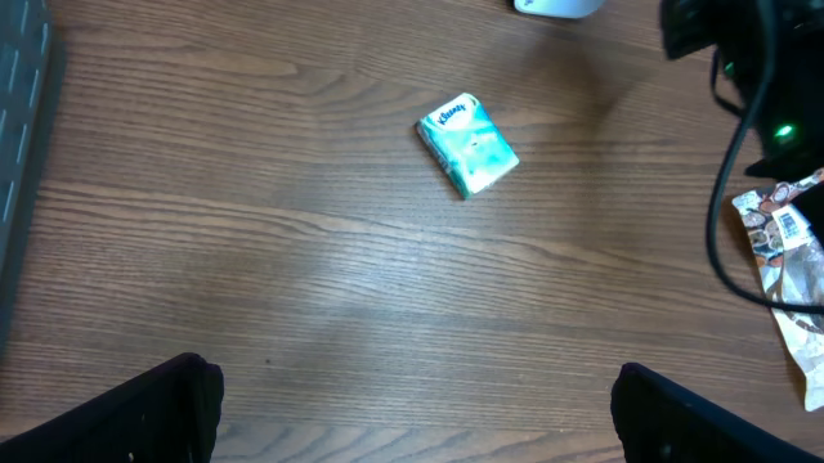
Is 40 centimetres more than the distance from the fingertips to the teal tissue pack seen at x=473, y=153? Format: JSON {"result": true}
